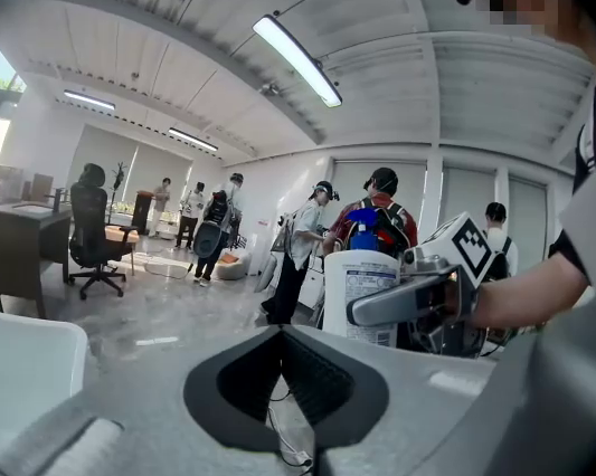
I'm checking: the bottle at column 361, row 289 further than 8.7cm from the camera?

Yes.

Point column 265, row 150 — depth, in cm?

384.6cm, roughly.

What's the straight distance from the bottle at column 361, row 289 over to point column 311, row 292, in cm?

Around 235.2cm.

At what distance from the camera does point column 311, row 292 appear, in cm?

Looks like 239.5cm.

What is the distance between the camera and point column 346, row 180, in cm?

Estimated at 283.2cm.

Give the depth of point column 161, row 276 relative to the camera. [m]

It's about 1.899m away.

